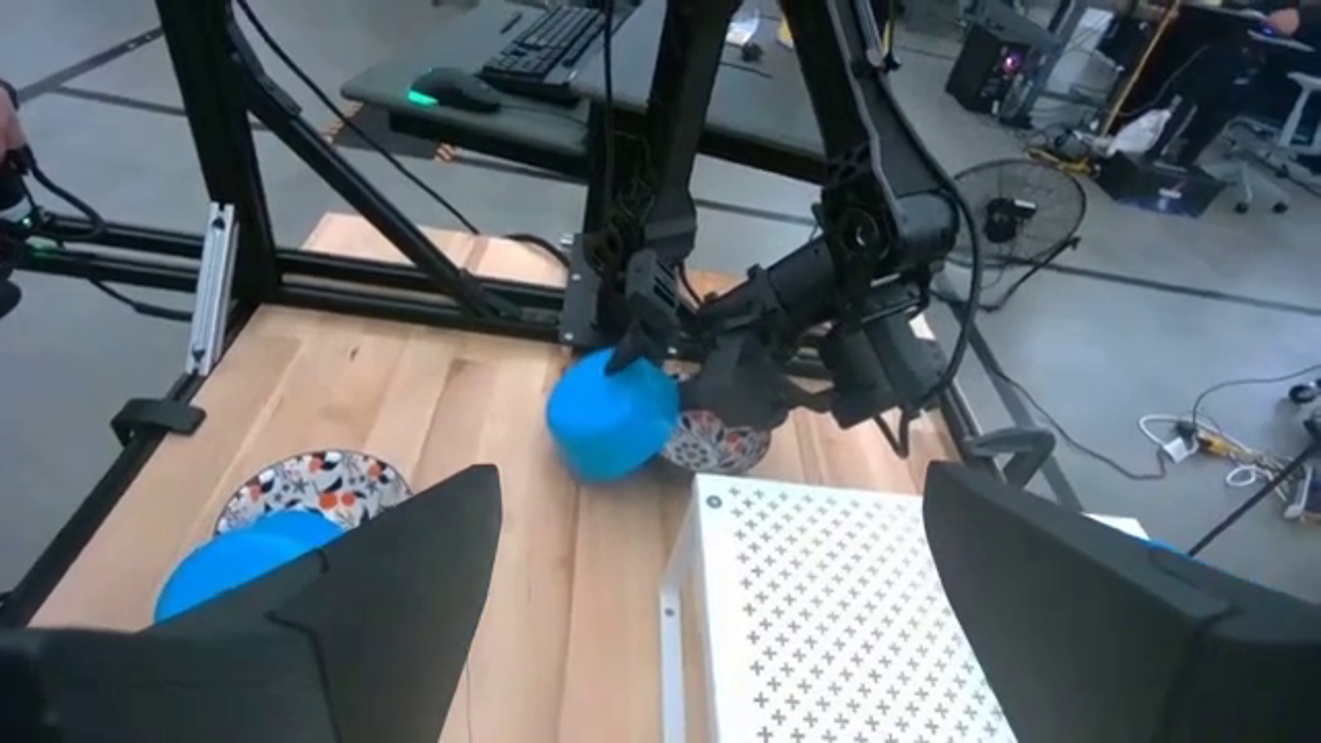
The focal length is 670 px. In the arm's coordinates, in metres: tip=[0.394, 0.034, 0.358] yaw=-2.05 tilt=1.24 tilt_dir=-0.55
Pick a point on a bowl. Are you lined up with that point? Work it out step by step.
Bowl: pixel (609, 420)
Going straight down, the gripper lands: below the image
Offset right in the image ≈ 0.007 m
Offset up in the image ≈ 0.314 m
Image right, in the arm's axes = (cos(yaw), sin(yaw)) = (cos(-2.05), sin(-2.05)) = (-0.461, -0.887)
Image up, in the arm's axes = (-sin(yaw), cos(yaw)) = (0.887, -0.461)
Move = offset right · image right + offset up · image up = 0.007 · (-0.461, -0.887) + 0.314 · (0.887, -0.461) = (0.275, -0.151) m
Goal = tip + move = (0.394, 0.034) + (0.275, -0.151) = (0.669, -0.117) m
Length of the move = √(0.275² + (-0.151)²) = 0.314 m
Lined up (within 0.02 m)? 0.314 ≥ 0.02, so no
